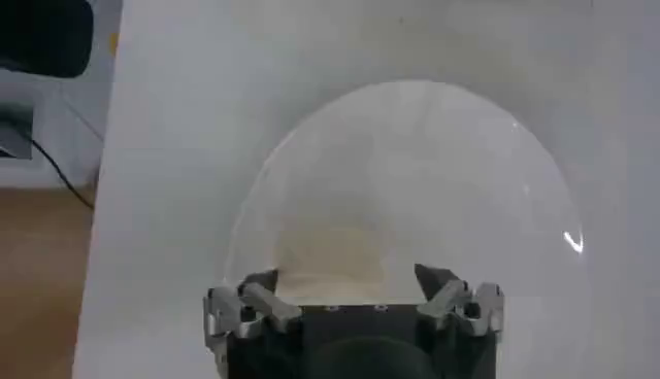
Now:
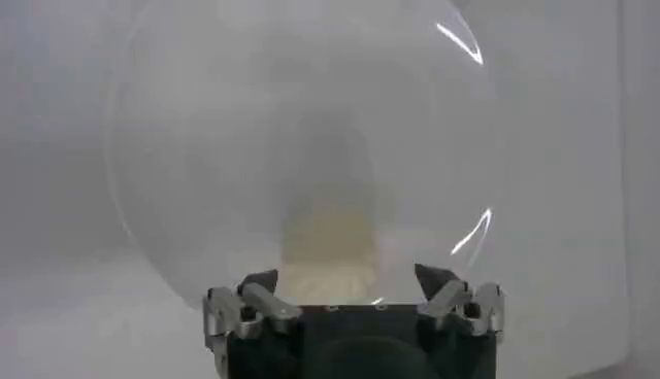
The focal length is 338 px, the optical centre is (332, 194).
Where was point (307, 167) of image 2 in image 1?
[398, 294]
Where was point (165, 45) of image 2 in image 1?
[289, 166]
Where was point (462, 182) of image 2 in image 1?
[540, 323]
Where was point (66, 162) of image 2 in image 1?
[178, 267]
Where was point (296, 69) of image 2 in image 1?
[400, 198]
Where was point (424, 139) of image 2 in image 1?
[508, 276]
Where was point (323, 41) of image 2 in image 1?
[428, 174]
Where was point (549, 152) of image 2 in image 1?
[624, 298]
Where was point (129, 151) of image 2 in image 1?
[238, 263]
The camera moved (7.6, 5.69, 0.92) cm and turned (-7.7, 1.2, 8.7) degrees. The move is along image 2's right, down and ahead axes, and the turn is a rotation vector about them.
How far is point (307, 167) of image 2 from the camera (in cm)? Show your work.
In image 1: (398, 294)
Lens distortion: small
With the camera's turn undone = (398, 294) rotated by (7.7, -1.2, -8.7) degrees = (399, 236)
Disparity in x = 399 − 307 = 92 px
Pixels from centre = 399 − 332 = 67 px
Depth = (focal length × move right − pixels from centre × move ahead) / disparity = (338 × 7.6 − 67 × 0.92) / 92 = (2568.8 − 61.64) / 92 = 2507.16 / 92 = 27.3 cm
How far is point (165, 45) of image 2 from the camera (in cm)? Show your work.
In image 1: (289, 166)
Lens distortion: small
With the camera's turn undone = (289, 166) rotated by (7.7, -1.2, -8.7) degrees = (274, 127)
Disparity in x = 274 − 165 = 109 px
Pixels from centre = 274 − 332 = -58 px
Depth = (focal length × move right − pixels from centre × move ahead) / disparity = (338 × 7.6 − (-58) × 0.92) / 109 = (2568.8 − (-53.36)) / 109 = 2622.16 / 109 = 24.1 cm
